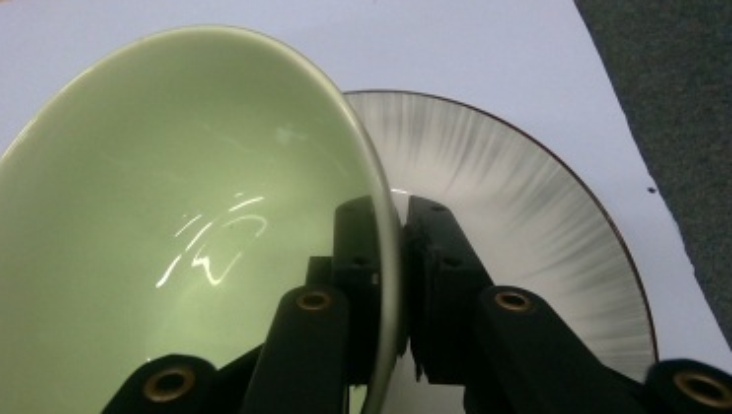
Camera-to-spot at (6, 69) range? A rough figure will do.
~0.30 m

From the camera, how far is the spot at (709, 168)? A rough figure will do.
~0.83 m

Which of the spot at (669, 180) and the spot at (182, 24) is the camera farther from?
the spot at (669, 180)

